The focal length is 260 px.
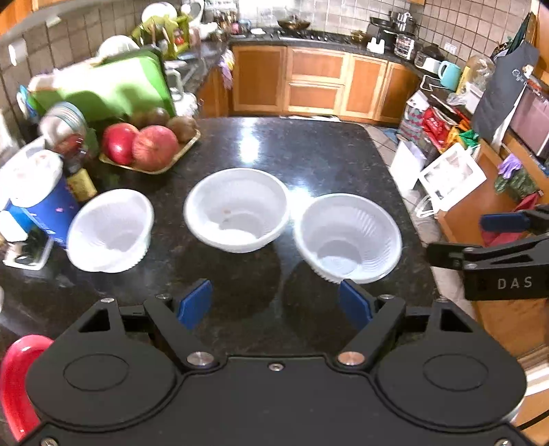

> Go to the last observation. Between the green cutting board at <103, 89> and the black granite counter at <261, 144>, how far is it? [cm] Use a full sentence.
The Euclidean distance from the black granite counter at <261, 144> to the green cutting board at <103, 89> measures 39.2 cm.
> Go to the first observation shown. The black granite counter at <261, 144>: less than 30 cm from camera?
No
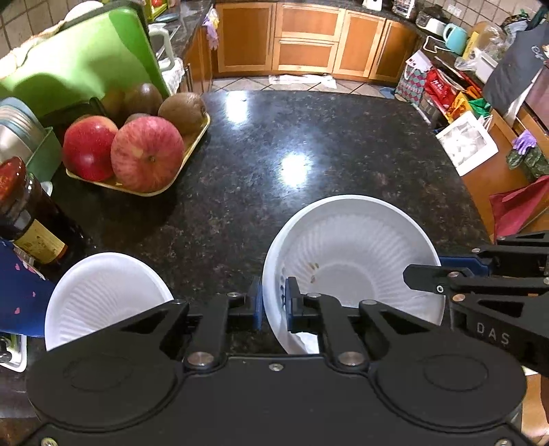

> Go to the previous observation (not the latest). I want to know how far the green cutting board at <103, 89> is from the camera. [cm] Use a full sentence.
The green cutting board at <103, 89> is at a depth of 41.6 cm.
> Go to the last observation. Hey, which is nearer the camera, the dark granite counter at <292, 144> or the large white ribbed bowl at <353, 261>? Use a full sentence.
Depth-wise, of the dark granite counter at <292, 144> and the large white ribbed bowl at <353, 261>, the nearer is the large white ribbed bowl.
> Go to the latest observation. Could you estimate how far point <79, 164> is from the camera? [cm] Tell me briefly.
The picture puts point <79, 164> at a depth of 21.3 cm.
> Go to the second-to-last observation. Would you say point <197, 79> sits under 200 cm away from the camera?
Yes
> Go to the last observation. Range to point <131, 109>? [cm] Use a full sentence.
Seen from the camera, point <131, 109> lies at a depth of 27.5 cm.
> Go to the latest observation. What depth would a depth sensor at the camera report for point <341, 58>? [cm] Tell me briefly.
The picture puts point <341, 58> at a depth of 199.3 cm.
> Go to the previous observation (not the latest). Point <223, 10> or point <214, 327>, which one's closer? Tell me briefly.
Depth-wise, of point <214, 327> and point <223, 10>, the nearer is point <214, 327>.
